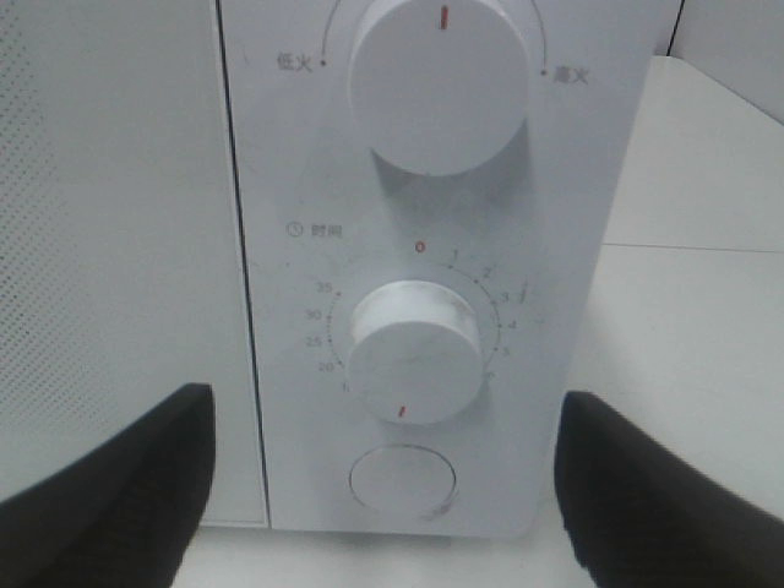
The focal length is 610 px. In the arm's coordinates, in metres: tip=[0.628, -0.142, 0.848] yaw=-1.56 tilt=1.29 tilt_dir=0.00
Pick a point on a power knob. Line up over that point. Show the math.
Power knob: pixel (441, 80)
Spot straight below the gripper: below the image
Offset right in the image ≈ 0.005 m
Offset up in the image ≈ 0.042 m
Image right, in the arm's axes = (cos(yaw), sin(yaw)) = (cos(-1.56), sin(-1.56)) = (0.011, -1.000)
Image up, in the arm's axes = (-sin(yaw), cos(yaw)) = (1.000, 0.011)
Move = offset right × image right + offset up × image up = 0.005 × (0.011, -1.000) + 0.042 × (1.000, 0.011) = (0.042, -0.005) m
Goal = tip + move = (0.628, -0.142) + (0.042, -0.005) = (0.670, -0.147) m
Distance to move = √(0.042² + (-0.005)²) = 0.042 m
Lined up already (within 0.02 m)? 0.042 ≥ 0.02, so no
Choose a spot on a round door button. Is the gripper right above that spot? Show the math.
Round door button: pixel (403, 479)
Spot straight below the gripper: below the image
Offset right in the image ≈ 0.010 m
Offset up in the image ≈ 0.044 m
Image right, in the arm's axes = (cos(yaw), sin(yaw)) = (cos(-1.56), sin(-1.56)) = (0.011, -1.000)
Image up, in the arm's axes = (-sin(yaw), cos(yaw)) = (1.000, 0.011)
Move = offset right × image right + offset up × image up = 0.010 × (0.011, -1.000) + 0.044 × (1.000, 0.011) = (0.044, -0.010) m
Goal = tip + move = (0.628, -0.142) + (0.044, -0.010) = (0.672, -0.152) m
Distance to move = √(0.044² + (-0.010)²) = 0.045 m
Lined up (within 0.02 m)? 0.045 ≥ 0.02, so no
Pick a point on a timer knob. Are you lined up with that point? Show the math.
Timer knob: pixel (415, 350)
Spot straight below the gripper: below the image
Offset right in the image ≈ 0.007 m
Offset up in the image ≈ 0.035 m
Image right, in the arm's axes = (cos(yaw), sin(yaw)) = (cos(-1.56), sin(-1.56)) = (0.011, -1.000)
Image up, in the arm's axes = (-sin(yaw), cos(yaw)) = (1.000, 0.011)
Move = offset right × image right + offset up × image up = 0.007 × (0.011, -1.000) + 0.035 × (1.000, 0.011) = (0.035, -0.007) m
Goal = tip + move = (0.628, -0.142) + (0.035, -0.007) = (0.663, -0.149) m
Distance to move = √(0.035² + (-0.007)²) = 0.036 m
Lined up (within 0.02 m)? 0.036 ≥ 0.02, so no
